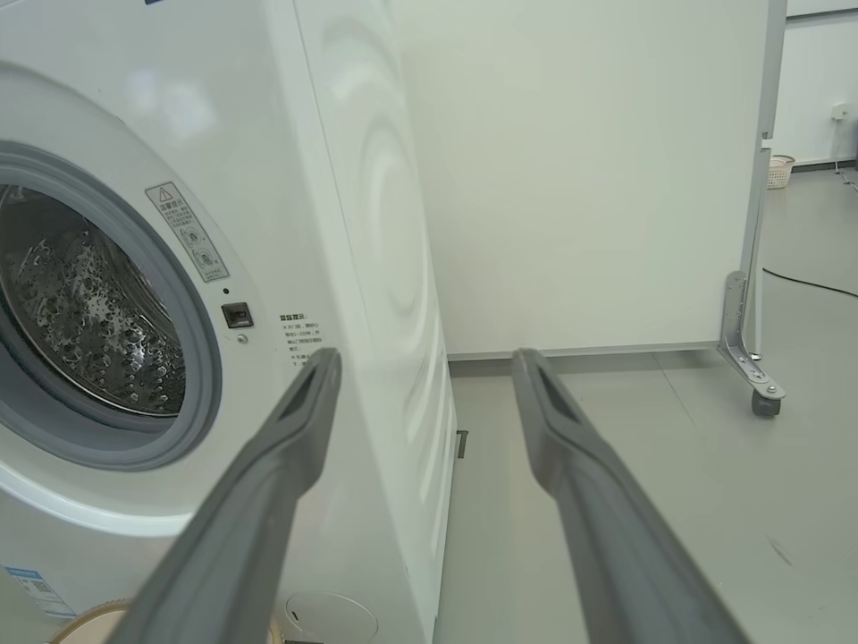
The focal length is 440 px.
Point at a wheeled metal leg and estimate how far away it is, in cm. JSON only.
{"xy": [769, 394], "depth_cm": 79.1}
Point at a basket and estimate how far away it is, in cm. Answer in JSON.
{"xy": [780, 180], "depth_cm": 235.5}
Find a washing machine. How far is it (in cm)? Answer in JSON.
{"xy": [133, 222], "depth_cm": 34.3}
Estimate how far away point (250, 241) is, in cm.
31.4
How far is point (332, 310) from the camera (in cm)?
32.9
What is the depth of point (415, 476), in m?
0.522
